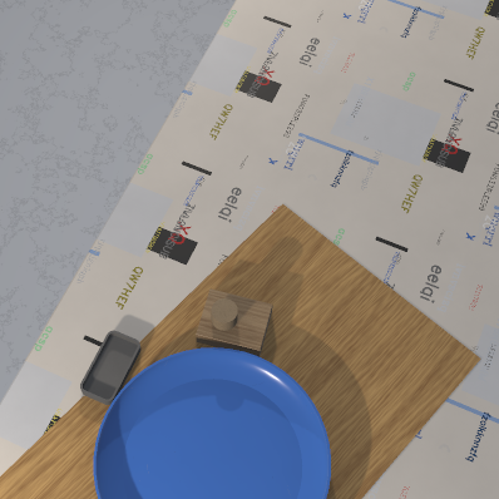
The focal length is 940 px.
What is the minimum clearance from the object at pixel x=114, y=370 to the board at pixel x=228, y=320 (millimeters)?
54
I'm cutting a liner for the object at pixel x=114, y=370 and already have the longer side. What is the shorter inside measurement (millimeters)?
30
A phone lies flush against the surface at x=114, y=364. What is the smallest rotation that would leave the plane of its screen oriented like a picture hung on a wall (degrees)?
90
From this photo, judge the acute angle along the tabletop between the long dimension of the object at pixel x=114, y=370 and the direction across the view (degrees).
67
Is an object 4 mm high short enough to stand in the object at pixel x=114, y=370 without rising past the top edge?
yes
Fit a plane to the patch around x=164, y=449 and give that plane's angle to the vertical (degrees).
90
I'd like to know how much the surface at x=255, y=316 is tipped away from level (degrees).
0
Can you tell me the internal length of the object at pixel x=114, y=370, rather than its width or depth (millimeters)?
63
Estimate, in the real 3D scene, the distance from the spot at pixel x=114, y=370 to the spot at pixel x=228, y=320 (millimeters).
120
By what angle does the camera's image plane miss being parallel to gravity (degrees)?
63
